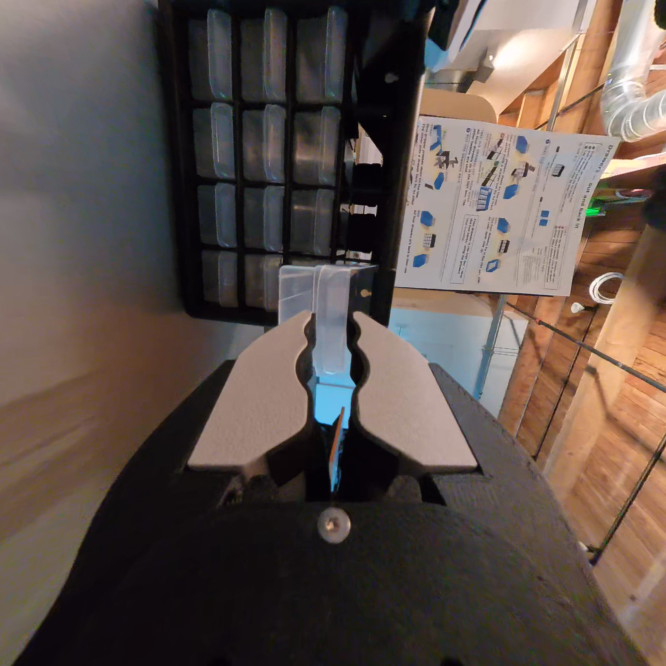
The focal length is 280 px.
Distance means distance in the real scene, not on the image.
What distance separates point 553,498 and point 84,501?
0.293 metres

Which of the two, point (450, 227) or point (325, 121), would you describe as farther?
point (450, 227)

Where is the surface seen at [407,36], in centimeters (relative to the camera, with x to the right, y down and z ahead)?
(5.3, -21.0, 19.8)

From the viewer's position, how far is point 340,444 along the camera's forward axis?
2.942m

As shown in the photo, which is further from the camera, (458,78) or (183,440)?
(458,78)

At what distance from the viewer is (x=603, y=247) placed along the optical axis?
3217 mm

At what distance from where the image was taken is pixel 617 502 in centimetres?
270.1

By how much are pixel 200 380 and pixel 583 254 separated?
4709 mm

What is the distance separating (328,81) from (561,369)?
4.652 meters

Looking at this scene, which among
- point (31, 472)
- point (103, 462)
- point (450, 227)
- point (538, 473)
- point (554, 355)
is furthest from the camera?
point (554, 355)

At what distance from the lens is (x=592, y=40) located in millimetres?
3395

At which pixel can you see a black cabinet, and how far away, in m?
(400, 180), 0.227 m

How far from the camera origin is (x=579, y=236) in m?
0.545

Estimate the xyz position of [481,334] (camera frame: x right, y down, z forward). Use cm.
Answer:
(252.2, 2.1, 475.2)

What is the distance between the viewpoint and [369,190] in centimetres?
24.3

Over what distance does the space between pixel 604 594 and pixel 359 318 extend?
453.1 centimetres

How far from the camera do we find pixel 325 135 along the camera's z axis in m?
0.230

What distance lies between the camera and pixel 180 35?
0.223m
